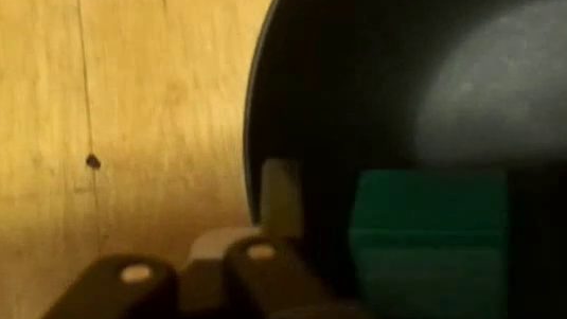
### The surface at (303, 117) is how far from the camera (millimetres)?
approximately 234 mm

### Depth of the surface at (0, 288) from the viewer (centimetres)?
approximately 32 cm

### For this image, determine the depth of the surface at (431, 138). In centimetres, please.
approximately 27 cm

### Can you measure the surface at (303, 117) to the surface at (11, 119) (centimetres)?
approximately 14 cm

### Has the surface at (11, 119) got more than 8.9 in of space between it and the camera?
yes

